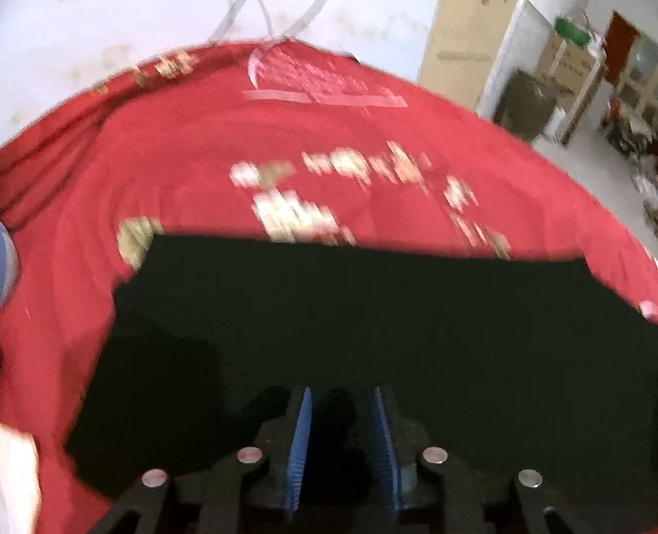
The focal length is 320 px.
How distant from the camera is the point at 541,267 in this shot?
0.639 feet

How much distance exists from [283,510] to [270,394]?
82mm

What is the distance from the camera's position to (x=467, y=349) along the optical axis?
0.523ft

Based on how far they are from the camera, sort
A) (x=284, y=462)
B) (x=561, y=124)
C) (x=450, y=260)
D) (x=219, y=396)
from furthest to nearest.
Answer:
(x=561, y=124) → (x=450, y=260) → (x=219, y=396) → (x=284, y=462)

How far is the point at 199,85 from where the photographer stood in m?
0.307

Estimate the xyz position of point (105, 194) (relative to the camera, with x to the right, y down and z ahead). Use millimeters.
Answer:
(-178, -65, 205)

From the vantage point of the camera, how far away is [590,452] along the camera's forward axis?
0.123 metres

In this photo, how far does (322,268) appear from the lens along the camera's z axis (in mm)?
182

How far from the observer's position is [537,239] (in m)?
0.233

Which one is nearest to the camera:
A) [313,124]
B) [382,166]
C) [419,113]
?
[382,166]

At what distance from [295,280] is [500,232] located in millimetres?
169

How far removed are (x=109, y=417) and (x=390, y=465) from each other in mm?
139

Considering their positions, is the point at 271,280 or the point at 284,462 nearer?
the point at 284,462

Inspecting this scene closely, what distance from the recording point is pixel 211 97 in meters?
0.295

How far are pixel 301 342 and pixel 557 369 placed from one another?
0.524 ft

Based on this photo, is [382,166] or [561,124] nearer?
[382,166]

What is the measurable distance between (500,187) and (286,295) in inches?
9.07

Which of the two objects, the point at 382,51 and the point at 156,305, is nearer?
the point at 156,305

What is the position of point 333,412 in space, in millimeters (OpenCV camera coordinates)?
(2, 66, 135)

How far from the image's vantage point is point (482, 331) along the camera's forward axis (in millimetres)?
166

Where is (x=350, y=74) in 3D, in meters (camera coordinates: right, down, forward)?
(0.028, -0.285, 0.406)

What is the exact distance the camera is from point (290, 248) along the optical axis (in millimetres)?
188

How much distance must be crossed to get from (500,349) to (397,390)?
0.227 ft
